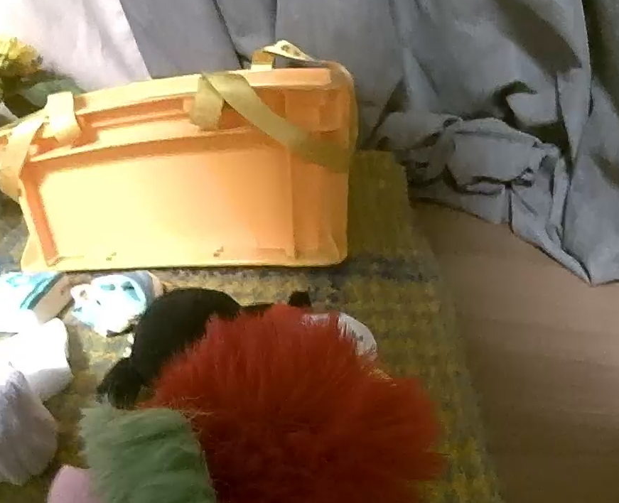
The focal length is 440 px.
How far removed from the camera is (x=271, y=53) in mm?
423

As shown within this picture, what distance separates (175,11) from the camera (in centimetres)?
42.8

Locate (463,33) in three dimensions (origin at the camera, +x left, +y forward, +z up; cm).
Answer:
(-16.5, 41.4, 24.5)

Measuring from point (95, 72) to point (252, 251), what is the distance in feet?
1.236

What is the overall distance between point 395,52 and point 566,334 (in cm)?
34.1

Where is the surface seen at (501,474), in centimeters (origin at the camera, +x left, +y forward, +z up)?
(-9.9, 18.2, -10.4)

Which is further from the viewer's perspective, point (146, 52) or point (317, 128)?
point (146, 52)

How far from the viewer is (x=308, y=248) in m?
0.332

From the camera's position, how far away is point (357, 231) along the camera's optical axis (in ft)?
1.304

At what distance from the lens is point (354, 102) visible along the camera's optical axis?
0.331 metres

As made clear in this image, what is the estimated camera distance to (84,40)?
48.1 centimetres

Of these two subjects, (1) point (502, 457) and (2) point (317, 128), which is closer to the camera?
(1) point (502, 457)

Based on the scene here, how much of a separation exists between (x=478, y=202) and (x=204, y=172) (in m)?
0.301

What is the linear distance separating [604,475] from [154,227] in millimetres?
352

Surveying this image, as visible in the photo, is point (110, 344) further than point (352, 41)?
No

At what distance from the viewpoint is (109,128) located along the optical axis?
0.286 m

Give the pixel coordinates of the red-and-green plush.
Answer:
(271, 456)

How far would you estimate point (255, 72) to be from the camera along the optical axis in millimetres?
429
